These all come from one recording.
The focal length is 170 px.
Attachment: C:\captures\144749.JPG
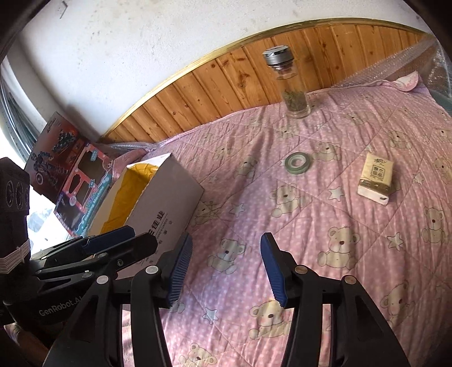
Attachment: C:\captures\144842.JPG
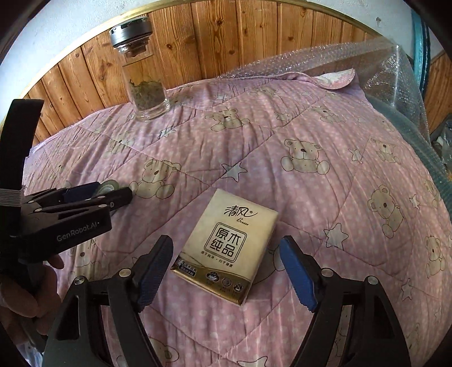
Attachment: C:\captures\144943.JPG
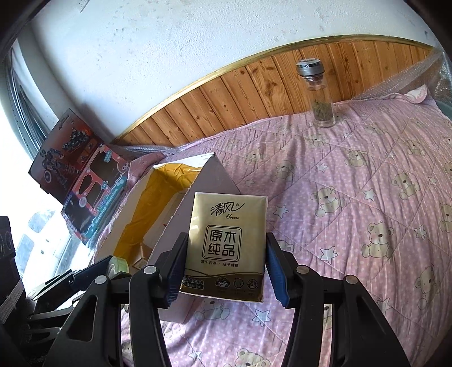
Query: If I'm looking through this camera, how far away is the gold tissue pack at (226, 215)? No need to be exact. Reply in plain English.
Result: Along the camera's viewing axis, the gold tissue pack at (226, 215) is 12 centimetres out.
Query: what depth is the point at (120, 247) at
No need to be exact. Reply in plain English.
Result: The point at (120, 247) appears at a camera distance of 36 centimetres.
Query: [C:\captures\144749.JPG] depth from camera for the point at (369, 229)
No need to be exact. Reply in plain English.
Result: The depth of the point at (369, 229) is 17 centimetres.
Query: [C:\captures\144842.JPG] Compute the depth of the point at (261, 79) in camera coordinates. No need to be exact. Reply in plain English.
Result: The picture puts the point at (261, 79) at a depth of 34 centimetres.
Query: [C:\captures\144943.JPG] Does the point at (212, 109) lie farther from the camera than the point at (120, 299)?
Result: yep
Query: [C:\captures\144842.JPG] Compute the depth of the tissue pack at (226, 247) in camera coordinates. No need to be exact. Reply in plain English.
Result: The tissue pack at (226, 247) appears at a camera distance of 11 centimetres.
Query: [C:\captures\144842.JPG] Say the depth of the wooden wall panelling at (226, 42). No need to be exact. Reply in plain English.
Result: From the lens, the wooden wall panelling at (226, 42) is about 28 centimetres away.
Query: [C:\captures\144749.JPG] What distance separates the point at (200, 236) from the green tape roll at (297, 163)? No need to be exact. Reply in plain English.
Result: Going straight from the point at (200, 236) to the green tape roll at (297, 163) covers 23 centimetres.
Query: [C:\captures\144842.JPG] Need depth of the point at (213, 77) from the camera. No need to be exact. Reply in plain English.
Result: The point at (213, 77) is at a depth of 35 centimetres.
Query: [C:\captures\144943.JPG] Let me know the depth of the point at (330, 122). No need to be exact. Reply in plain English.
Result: The distance from the camera to the point at (330, 122) is 38 centimetres.
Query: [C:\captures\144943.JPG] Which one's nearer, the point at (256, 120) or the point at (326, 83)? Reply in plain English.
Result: The nearer to the camera, of the point at (256, 120) and the point at (326, 83), is the point at (326, 83).
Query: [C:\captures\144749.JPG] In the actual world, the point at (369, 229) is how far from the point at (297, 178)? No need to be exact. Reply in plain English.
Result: From the point at (369, 229) to the point at (297, 178) it is 15 centimetres.
